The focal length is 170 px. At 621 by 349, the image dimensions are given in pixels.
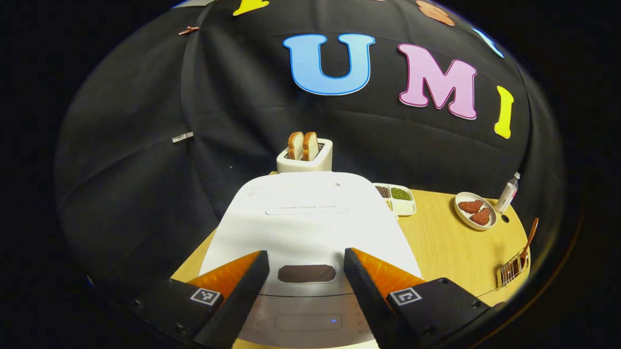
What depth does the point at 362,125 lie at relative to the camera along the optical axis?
1.835 ft

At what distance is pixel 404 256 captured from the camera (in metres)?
0.152

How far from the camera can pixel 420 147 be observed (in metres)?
0.539

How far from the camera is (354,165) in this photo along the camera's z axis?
642 mm

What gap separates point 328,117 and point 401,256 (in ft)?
1.756

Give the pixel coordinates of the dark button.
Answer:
(306, 273)

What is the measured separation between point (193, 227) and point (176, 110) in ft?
2.248

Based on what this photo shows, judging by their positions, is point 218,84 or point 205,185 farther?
point 205,185

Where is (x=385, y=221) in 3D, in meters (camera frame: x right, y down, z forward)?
(0.103, 0.072, 0.210)

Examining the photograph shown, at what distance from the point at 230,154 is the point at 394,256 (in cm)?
75.6

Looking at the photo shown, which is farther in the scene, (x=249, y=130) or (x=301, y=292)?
(x=249, y=130)

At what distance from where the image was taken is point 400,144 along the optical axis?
1.830 ft

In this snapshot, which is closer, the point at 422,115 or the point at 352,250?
the point at 352,250

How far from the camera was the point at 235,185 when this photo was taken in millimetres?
798

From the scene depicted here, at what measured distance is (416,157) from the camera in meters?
0.563

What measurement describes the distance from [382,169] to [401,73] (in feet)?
1.381

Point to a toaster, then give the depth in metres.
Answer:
(304,158), 0.444 metres

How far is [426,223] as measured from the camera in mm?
398

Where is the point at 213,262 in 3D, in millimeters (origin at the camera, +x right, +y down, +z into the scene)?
(-110, 113, 147)

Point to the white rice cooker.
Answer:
(303, 226)
